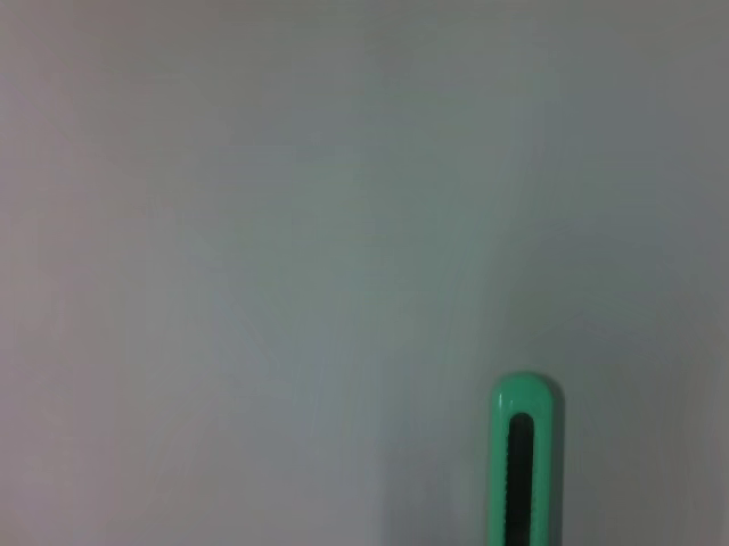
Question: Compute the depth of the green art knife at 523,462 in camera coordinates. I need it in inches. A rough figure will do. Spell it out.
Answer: Seven inches

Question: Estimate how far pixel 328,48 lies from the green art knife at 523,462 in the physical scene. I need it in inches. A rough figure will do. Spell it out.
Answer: Five inches

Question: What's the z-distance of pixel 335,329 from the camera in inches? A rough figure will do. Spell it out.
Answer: Eight inches

